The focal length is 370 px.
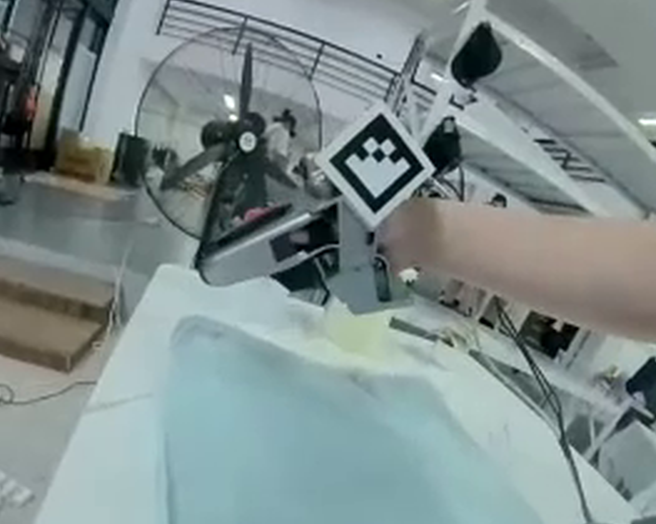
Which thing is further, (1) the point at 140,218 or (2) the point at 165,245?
(1) the point at 140,218

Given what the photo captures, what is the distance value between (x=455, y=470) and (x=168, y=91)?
52.21 inches

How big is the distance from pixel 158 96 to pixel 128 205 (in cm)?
320.6

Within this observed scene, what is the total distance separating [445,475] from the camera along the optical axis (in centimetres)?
30.2

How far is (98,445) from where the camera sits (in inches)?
7.46

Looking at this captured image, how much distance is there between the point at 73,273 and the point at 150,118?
113.7 cm

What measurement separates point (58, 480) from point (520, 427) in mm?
610

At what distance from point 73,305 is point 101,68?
547.7 cm

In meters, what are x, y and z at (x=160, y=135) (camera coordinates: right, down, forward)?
(-0.548, -0.453, 1.242)

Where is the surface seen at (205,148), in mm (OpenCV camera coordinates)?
(-430, -428, 1368)

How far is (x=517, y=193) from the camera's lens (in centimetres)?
216.8

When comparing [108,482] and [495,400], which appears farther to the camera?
[495,400]

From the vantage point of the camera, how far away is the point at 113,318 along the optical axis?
1.72m

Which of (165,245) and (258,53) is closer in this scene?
(258,53)

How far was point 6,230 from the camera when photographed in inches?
75.29

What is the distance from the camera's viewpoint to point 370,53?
6876mm

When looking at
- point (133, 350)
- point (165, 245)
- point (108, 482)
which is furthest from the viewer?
point (165, 245)

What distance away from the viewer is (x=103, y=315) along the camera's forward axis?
1.62 meters

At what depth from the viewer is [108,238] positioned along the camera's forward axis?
8.087ft

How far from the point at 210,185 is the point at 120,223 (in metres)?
2.07

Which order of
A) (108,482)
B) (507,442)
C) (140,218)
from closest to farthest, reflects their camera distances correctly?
(108,482), (507,442), (140,218)

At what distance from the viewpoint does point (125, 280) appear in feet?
6.21

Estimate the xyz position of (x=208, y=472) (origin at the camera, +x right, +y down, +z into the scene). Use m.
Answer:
(-0.074, 0.129, 0.201)
